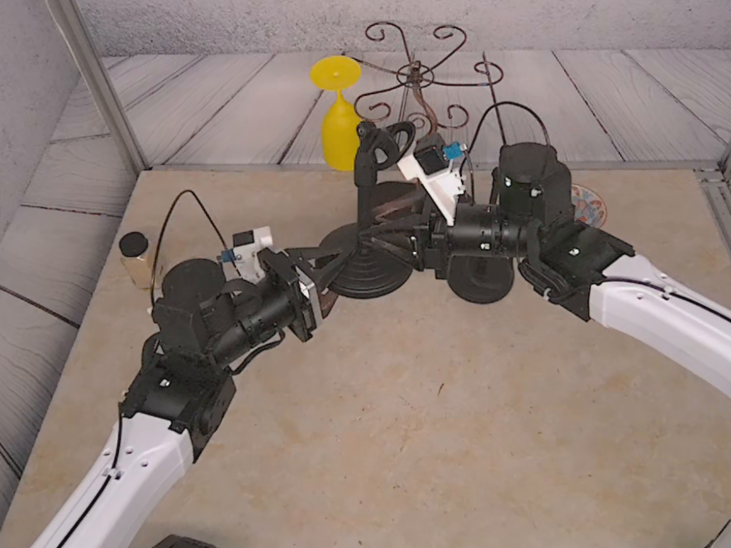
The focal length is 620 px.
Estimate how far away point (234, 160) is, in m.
1.275
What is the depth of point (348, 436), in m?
0.893
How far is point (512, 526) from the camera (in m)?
0.815
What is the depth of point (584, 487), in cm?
84.5
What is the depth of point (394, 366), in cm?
96.2
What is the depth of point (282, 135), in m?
1.218
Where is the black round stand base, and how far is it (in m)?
(486, 279), 1.064 m
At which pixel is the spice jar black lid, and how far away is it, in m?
(134, 243), 0.992 m
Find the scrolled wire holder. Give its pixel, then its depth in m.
(423, 78), 0.921 m
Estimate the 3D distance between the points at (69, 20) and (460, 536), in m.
0.967
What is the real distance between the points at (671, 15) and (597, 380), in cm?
60.5
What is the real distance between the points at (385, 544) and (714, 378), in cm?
49.5
